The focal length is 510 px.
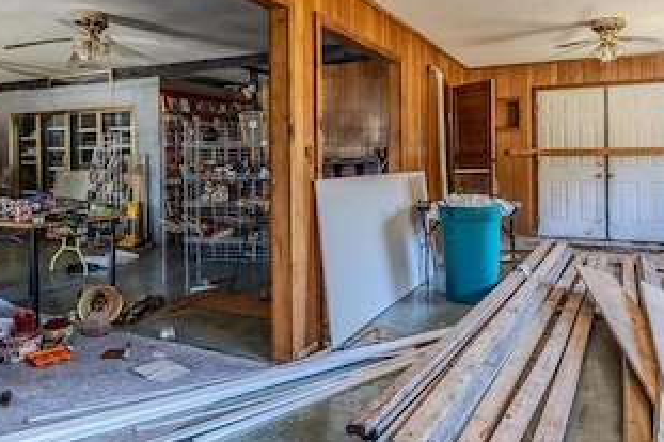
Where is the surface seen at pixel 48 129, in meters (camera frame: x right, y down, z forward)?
(-4.87, -1.61, 8.34)

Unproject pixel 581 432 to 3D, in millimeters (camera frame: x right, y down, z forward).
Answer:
(1104, 915, 2473)

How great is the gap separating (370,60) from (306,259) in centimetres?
305

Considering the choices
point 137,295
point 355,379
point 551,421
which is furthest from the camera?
point 137,295

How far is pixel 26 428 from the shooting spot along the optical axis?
2.40 m

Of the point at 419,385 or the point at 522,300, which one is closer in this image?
the point at 419,385

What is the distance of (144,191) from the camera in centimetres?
741

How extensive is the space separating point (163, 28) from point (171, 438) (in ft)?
13.7

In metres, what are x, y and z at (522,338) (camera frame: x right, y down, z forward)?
(1.14, 0.68, 3.26)

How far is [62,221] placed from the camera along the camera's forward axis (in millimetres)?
3852

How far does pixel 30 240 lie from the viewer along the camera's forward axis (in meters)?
3.53

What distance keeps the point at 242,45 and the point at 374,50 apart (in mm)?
2325

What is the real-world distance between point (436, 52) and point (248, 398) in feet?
16.1

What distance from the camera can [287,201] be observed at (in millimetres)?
3063

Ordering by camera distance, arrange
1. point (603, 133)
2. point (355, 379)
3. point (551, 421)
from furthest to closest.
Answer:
point (603, 133) → point (355, 379) → point (551, 421)

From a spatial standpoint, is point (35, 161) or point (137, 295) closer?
point (137, 295)

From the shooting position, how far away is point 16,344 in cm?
320

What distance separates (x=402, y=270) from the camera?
4661 millimetres

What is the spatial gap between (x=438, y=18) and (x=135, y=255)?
4.47m

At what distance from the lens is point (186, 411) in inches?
101

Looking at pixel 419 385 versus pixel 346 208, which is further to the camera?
pixel 346 208

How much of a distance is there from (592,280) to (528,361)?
4.03 feet

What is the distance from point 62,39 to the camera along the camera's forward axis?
5.25 m
